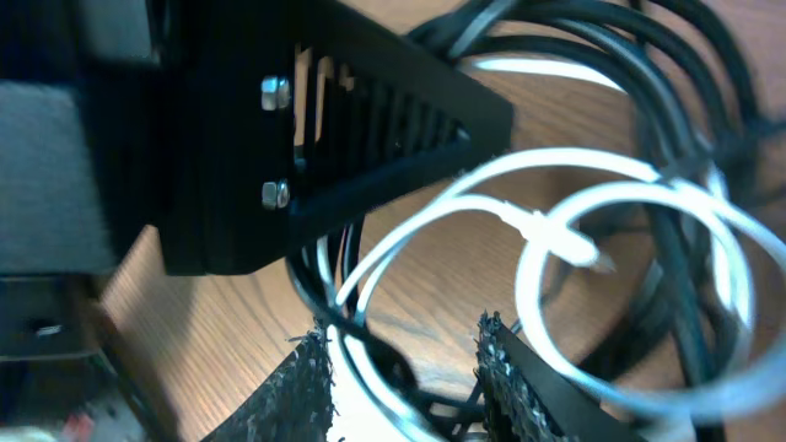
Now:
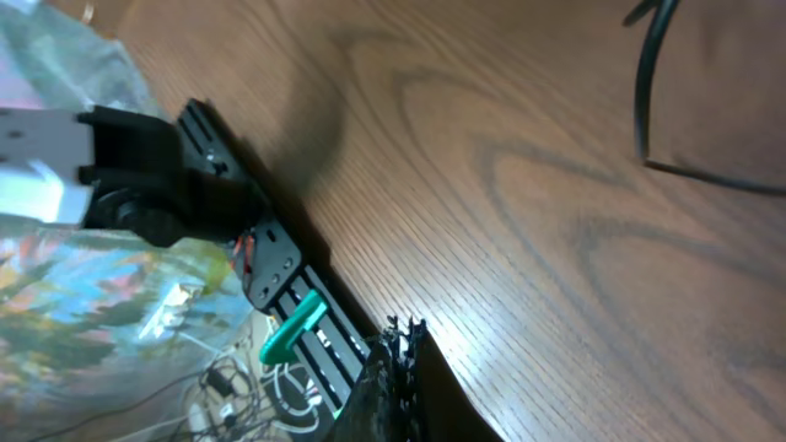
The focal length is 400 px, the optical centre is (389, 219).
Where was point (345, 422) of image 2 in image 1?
on the gripper
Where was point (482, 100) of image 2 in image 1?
hidden
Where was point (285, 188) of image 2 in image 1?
[136, 352]
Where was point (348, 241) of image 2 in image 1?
[199, 408]
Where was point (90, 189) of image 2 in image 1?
moved
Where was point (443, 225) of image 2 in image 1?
hidden
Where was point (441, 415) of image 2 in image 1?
on the gripper
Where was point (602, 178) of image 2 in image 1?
[412, 330]
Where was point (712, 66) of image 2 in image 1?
[477, 237]
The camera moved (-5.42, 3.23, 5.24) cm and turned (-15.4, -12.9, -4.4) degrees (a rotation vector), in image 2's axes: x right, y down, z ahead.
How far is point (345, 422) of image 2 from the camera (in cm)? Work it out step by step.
Same point in image 1: it moves with the camera, so can't triangulate
Estimated depth ≈ 6.1 cm
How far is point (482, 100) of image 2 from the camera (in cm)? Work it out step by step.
Same point in image 1: hidden, so can't triangulate
Estimated depth ≈ 31.4 cm
